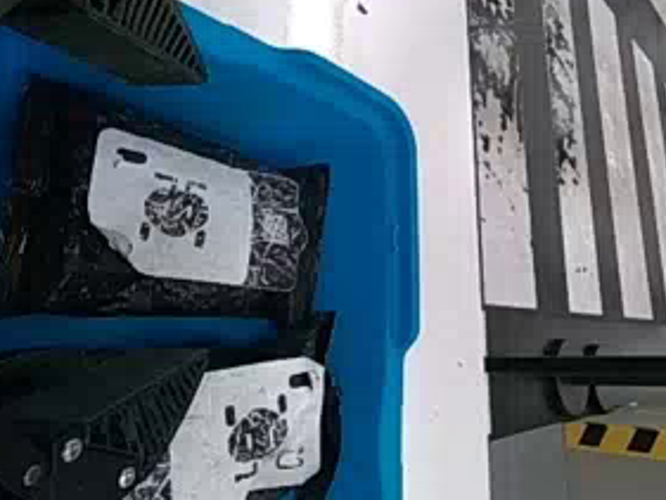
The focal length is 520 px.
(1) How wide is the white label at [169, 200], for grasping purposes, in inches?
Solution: About 2.6 in.
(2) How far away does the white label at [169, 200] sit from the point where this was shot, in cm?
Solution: The white label at [169, 200] sits about 20.5 cm away.
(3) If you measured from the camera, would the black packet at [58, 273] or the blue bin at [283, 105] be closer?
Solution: The black packet is in front.
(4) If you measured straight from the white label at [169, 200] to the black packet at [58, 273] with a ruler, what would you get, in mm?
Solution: Looks like 47 mm.
